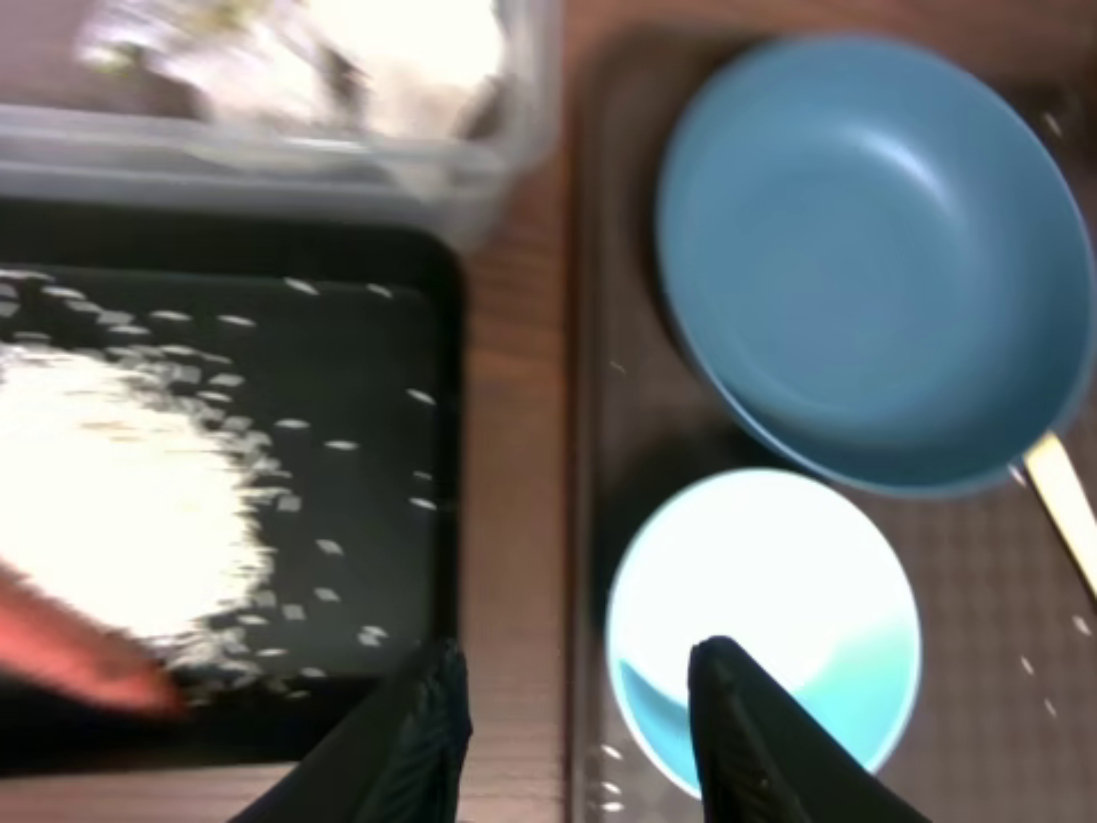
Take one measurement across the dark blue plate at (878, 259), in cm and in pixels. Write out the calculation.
Real span ≈ 19.3 cm
Edge pixels: (663, 265), (1093, 265)
Apparent span = 1093 - 663 = 430 px
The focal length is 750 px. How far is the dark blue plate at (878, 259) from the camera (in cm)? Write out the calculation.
Distance = focal length × real span / apparent span = 750 × 19.3 / 430 = 33.7 cm
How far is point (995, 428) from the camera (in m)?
0.322
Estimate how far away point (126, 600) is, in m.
0.268
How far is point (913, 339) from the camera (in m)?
0.355
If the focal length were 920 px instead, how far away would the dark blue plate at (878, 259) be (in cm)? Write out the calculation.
Distance = focal length × real span / apparent span = 920 × 19.3 / 430 = 41.3 cm
